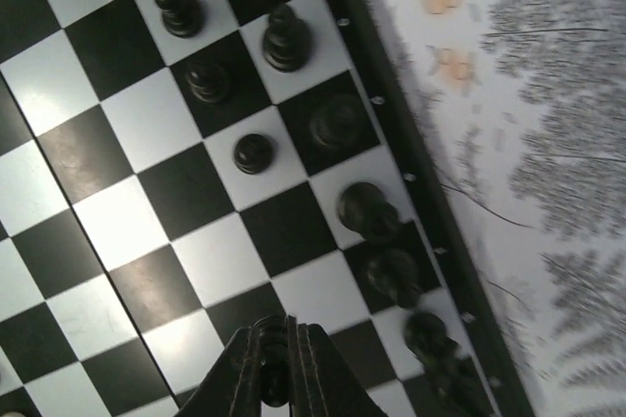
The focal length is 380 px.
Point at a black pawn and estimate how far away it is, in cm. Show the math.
Position in the image: (183, 17)
Edge pixels: (162, 18), (203, 18)
Size in pixels = 203 - 162 = 41 px
True size ~ 1.5 cm
Depth = focal length * true size / size in pixels = 380 * 1.5 / 41 = 13.9 cm
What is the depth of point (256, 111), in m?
0.146
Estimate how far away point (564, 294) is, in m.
0.165
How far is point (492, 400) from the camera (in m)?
0.158
